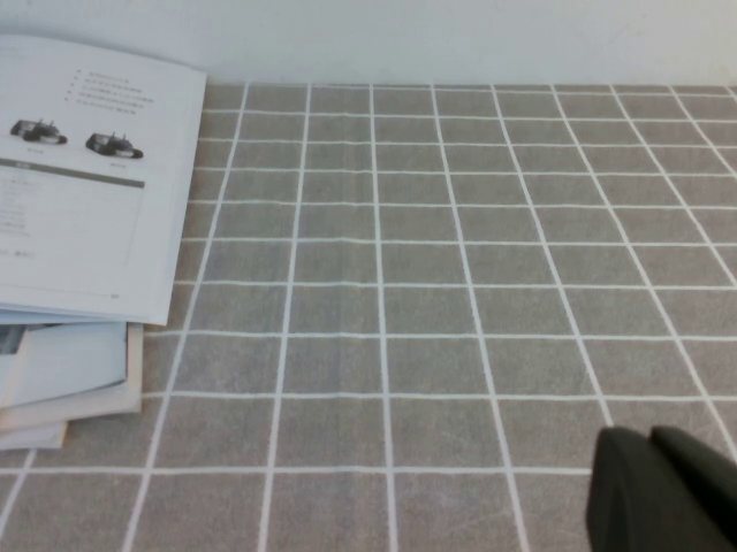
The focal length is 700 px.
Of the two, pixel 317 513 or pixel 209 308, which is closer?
pixel 317 513

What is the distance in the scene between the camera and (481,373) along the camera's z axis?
329 mm

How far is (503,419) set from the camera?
0.31m

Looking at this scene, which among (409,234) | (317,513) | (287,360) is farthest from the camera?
(409,234)

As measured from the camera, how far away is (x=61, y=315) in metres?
0.32

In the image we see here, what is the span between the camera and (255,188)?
0.44 metres

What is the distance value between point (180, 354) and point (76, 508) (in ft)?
0.28

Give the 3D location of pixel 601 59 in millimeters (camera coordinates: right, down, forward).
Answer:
(186, -184, 557)

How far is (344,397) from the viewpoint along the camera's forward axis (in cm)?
31.4

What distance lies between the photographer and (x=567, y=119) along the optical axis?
0.53 m

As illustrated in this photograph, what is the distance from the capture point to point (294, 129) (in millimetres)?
501

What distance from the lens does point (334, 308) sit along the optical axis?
0.36 metres

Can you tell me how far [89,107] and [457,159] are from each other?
245mm

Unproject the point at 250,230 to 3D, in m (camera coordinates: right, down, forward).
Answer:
(-0.068, -0.036, 0.408)

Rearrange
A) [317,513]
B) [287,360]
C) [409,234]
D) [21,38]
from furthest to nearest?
[21,38] → [409,234] → [287,360] → [317,513]

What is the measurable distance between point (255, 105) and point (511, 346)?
0.29 metres

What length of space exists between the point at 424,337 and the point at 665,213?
0.638ft

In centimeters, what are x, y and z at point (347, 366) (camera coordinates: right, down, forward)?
(-0.9, 3.5, 32.9)

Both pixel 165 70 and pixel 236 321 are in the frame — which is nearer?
pixel 236 321

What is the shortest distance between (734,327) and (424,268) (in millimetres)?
161

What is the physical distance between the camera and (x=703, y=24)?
21.36 inches

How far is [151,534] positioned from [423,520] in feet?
0.33

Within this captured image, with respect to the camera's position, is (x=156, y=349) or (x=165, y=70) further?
(x=165, y=70)
